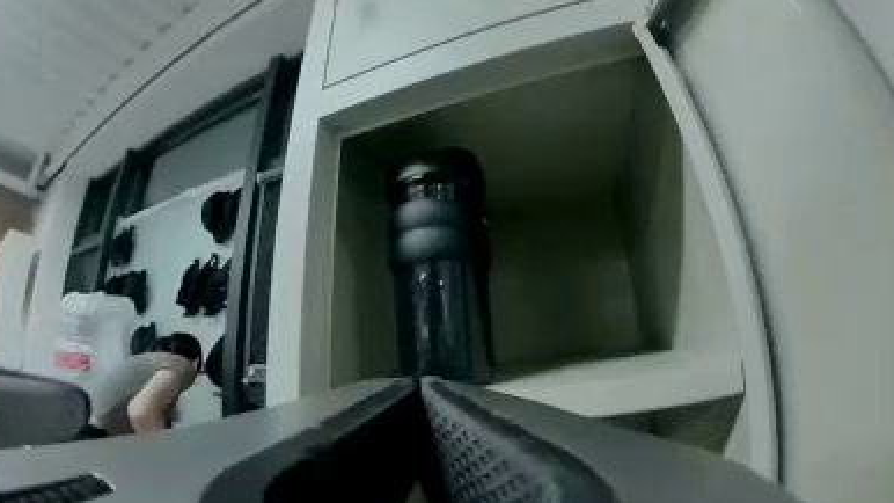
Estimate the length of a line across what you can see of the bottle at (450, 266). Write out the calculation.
Real size ≈ 8.2 cm
Endpoints: (392, 268), (487, 265)
Size in the image = √((487 − 392)² + (268 − 265)²) = 95 px
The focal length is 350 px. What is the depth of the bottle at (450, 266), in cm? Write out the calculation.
Distance = focal length × real size ÷ size in the image = 350 × 8.2 ÷ 95 = 30.2 cm
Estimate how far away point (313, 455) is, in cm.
6.1
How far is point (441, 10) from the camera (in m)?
0.276
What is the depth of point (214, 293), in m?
1.476
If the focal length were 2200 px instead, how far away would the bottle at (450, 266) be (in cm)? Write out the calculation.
Distance = focal length × real size ÷ size in the image = 2200 × 8.2 ÷ 95 = 189.9 cm
